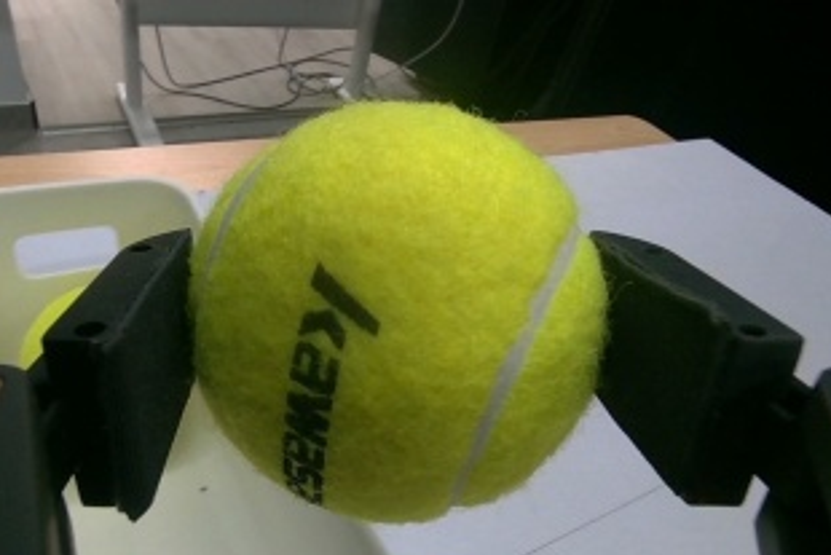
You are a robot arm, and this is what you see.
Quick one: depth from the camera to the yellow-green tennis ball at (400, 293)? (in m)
The depth is 0.076 m.

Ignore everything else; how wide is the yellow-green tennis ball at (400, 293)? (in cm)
roughly 6.5 cm

